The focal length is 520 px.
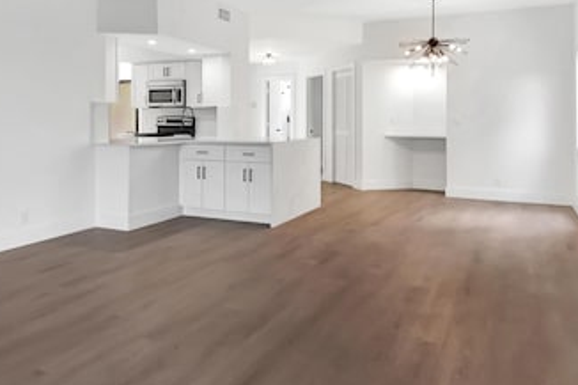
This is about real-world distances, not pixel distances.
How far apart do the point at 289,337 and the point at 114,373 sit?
0.97 m

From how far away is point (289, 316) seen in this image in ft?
11.2

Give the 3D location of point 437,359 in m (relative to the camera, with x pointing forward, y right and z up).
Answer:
(2.86, 0.75, -0.84)

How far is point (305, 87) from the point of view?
1067cm

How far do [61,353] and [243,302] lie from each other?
4.02ft

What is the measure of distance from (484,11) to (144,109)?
18.2 ft

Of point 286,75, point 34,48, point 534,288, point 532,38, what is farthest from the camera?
point 286,75

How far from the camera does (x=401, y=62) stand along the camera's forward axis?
28.9 feet

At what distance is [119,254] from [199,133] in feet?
12.4

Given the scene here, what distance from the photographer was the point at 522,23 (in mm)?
7727

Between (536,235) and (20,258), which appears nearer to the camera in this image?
(20,258)

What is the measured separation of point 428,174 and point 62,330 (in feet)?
24.9

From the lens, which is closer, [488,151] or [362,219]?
[362,219]

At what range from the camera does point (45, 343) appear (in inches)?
115

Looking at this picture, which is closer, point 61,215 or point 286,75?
point 61,215

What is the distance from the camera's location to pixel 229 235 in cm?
566

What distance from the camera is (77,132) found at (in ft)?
18.0

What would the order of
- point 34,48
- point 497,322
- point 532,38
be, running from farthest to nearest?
1. point 532,38
2. point 34,48
3. point 497,322

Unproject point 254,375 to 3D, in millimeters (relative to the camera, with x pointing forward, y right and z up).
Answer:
(2636, -175, -861)

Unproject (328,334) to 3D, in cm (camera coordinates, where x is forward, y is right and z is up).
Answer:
(315, 22, -79)

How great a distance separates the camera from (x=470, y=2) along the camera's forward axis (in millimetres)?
7230

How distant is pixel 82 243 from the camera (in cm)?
509

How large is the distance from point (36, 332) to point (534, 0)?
7264mm
